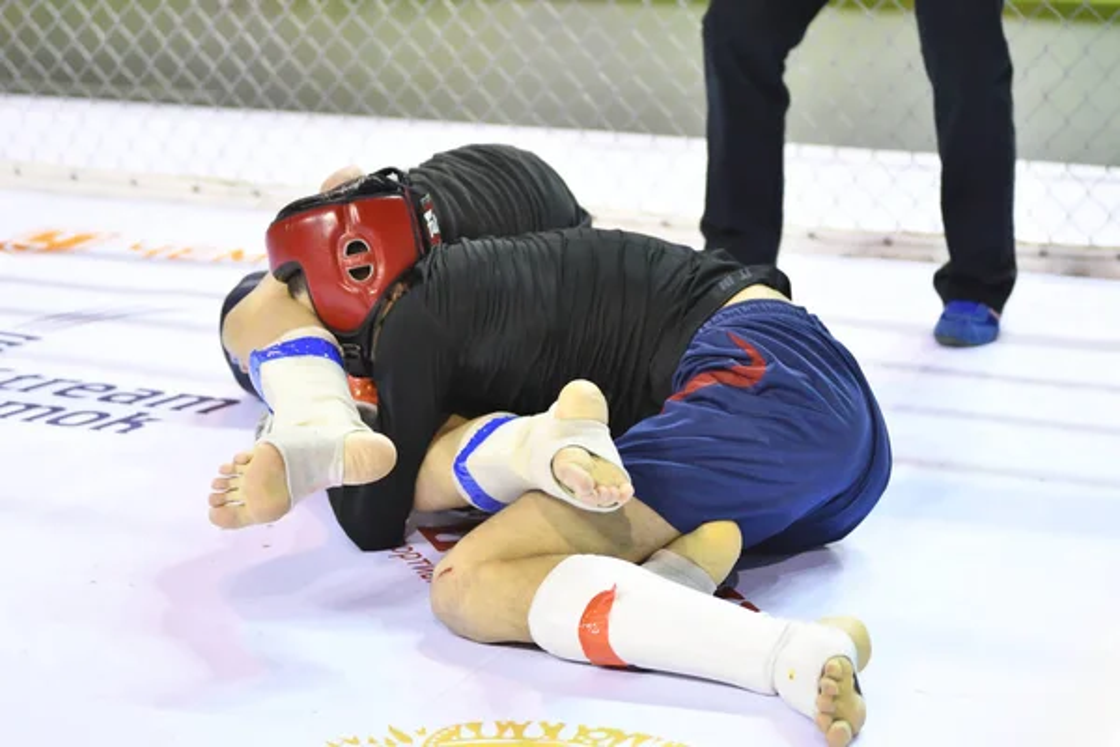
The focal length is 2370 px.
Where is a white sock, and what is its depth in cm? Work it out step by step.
Pixel: (678, 630)
Edges: (536, 596), (854, 663)
Span in pixels = sqrt((854 - 536)^2 + (663 - 596)^2) = 325 px
Real span ≈ 40.1 cm
Distance from the camera = focal length * real span / span in pixels = 2370 * 40.1 / 325 = 292.4 cm
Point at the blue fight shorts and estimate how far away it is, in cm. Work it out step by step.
Pixel: (764, 434)
Edges: (618, 443), (885, 426)
Span in pixels = sqrt((885 - 618)^2 + (443 - 426)^2) = 268 px
Real span ≈ 36.2 cm
Distance from the camera = focal length * real span / span in pixels = 2370 * 36.2 / 268 = 320.1 cm
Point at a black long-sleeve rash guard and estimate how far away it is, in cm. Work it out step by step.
Pixel: (529, 344)
Edges: (331, 493), (715, 254)
Span in pixels = sqrt((715 - 331)^2 + (493 - 254)^2) = 452 px
Real span ≈ 64.8 cm
Distance from the camera = focal length * real span / span in pixels = 2370 * 64.8 / 452 = 339.8 cm
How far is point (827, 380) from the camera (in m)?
3.262
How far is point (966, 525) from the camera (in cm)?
349.8
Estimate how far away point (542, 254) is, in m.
3.430
